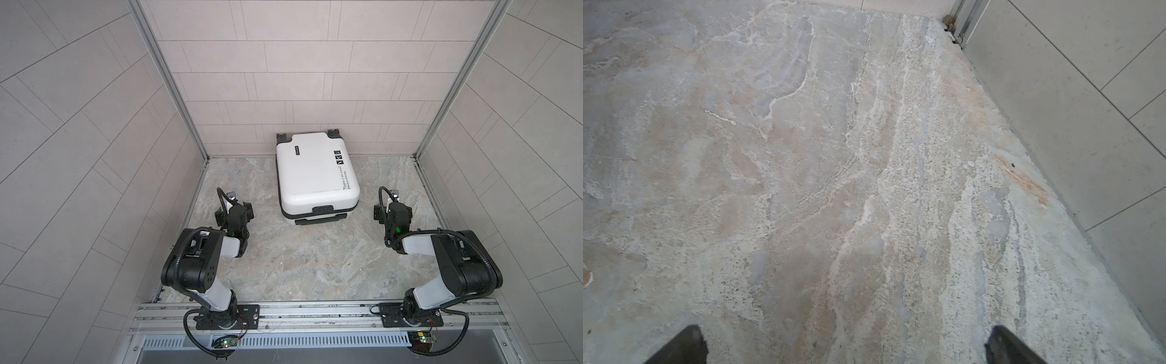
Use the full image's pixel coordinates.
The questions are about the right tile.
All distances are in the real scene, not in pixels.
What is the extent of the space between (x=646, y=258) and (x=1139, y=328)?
0.321 m

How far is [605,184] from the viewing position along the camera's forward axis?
16.1cm

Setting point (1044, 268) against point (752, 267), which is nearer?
point (752, 267)

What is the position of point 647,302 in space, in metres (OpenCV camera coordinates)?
(-0.118, 0.058, 0.137)

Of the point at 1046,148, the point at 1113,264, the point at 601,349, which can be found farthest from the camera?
the point at 1046,148

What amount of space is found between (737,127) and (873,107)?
12.5cm

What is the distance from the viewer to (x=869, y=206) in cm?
21.2

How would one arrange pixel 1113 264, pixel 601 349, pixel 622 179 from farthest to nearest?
1. pixel 1113 264
2. pixel 622 179
3. pixel 601 349

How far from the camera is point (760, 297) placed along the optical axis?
156 mm

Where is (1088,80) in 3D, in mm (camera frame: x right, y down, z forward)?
(212, -96, 323)

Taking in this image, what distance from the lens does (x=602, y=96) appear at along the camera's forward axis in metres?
0.194

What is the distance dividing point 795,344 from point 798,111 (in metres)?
0.169

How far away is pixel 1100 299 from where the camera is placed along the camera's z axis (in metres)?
0.230

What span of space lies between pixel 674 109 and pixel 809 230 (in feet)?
0.464

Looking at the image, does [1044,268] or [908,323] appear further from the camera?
[1044,268]

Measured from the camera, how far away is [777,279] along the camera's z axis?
164mm

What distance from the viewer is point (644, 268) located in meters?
0.144

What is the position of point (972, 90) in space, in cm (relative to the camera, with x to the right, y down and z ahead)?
(10.7, -9.6, 34.0)

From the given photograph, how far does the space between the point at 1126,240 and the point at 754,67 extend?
37.4 centimetres

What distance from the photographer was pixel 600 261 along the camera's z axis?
0.139 metres

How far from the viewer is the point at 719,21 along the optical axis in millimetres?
282

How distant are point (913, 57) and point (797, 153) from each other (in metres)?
0.200

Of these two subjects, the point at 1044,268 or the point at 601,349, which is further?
the point at 1044,268
